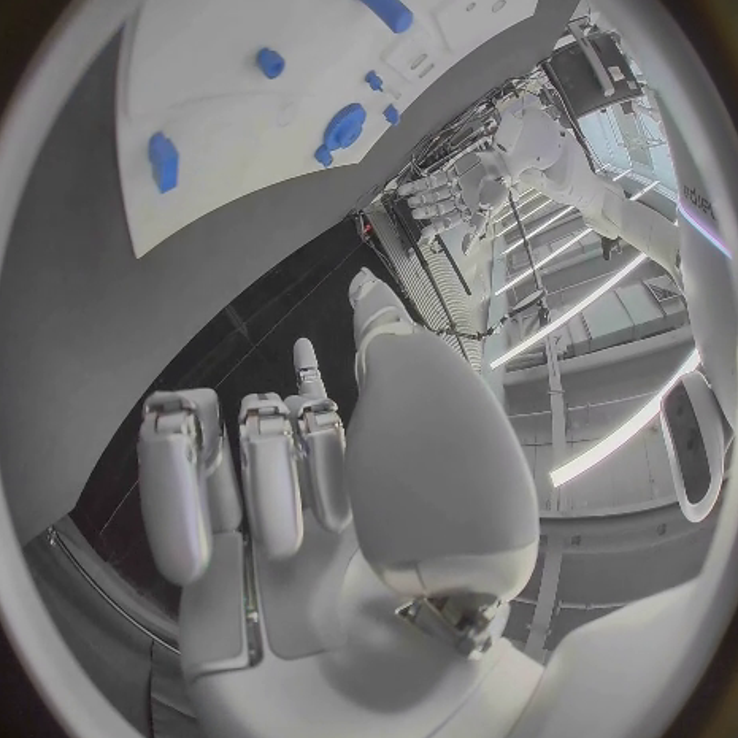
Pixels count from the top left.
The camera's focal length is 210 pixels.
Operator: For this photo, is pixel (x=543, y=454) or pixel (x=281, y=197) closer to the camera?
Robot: Out of pixel (x=543, y=454) and pixel (x=281, y=197), closest to the camera is pixel (x=281, y=197).
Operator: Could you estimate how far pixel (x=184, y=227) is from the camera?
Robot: The distance between the camera and pixel (x=184, y=227) comes out to 0.146 m.
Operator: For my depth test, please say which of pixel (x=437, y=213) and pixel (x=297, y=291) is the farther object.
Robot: Ranking pixel (x=437, y=213) and pixel (x=297, y=291) by depth, the farther comes out as pixel (x=297, y=291).
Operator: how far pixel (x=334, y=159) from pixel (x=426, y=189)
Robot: The distance of pixel (x=334, y=159) from pixel (x=426, y=189) is about 0.179 m.
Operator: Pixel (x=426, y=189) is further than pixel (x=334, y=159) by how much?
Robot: The extra depth of pixel (x=426, y=189) over pixel (x=334, y=159) is 0.072 m.
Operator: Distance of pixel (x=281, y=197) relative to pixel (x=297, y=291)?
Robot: The distance separating pixel (x=297, y=291) and pixel (x=281, y=197) is roughly 0.609 m.
